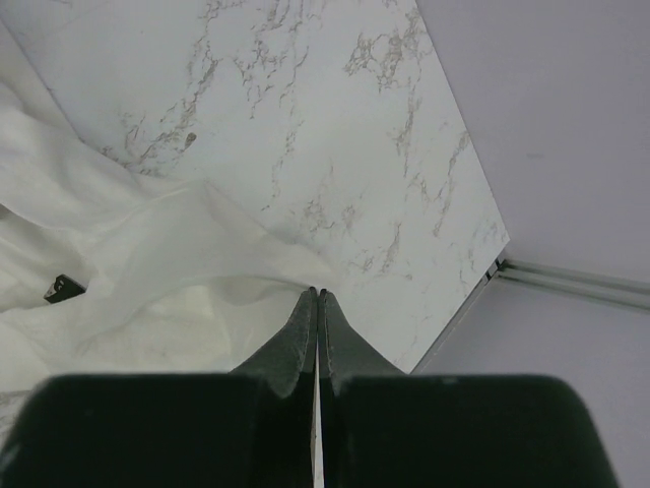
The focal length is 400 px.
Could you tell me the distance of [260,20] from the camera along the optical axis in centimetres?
36.2

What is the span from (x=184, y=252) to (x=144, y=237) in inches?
1.30

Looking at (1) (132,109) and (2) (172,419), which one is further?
(1) (132,109)

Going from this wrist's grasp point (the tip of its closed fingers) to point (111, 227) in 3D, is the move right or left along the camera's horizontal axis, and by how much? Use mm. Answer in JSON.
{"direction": "left", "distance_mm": 157}

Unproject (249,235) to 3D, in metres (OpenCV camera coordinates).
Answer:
(-0.069, -0.009, 0.373)

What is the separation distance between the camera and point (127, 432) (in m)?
0.031

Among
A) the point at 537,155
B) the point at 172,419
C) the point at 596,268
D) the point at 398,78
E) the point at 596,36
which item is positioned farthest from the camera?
the point at 596,268

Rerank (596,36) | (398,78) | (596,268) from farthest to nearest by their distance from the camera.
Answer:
(596,268), (398,78), (596,36)

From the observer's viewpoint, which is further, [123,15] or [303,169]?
[303,169]

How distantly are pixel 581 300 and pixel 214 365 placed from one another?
0.517 m

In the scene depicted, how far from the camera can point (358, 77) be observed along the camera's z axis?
16.92 inches

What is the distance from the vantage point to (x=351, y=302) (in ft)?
1.531

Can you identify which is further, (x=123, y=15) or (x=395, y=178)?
(x=395, y=178)

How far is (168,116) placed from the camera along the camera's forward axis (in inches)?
12.95

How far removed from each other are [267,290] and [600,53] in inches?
15.29

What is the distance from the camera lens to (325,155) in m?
0.420

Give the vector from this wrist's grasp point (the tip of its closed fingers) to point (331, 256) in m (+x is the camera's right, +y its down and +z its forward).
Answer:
(0.011, -0.008, 0.293)

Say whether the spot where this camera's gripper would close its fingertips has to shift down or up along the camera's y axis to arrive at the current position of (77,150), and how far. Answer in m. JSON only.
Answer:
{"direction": "up", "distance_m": 0.088}

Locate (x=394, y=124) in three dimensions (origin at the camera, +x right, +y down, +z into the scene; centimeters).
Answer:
(8.4, -14.2, 46.7)

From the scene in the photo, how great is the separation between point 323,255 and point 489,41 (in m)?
0.300

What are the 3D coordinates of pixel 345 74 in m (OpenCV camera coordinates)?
(0.024, -0.181, 0.421)

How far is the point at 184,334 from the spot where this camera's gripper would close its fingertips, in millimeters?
223

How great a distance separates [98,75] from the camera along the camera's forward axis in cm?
29.7

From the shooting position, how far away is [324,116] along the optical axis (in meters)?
0.413

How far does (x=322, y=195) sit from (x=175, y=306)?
0.615 feet

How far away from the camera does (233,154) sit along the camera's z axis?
0.364 m

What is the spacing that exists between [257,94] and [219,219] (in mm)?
123
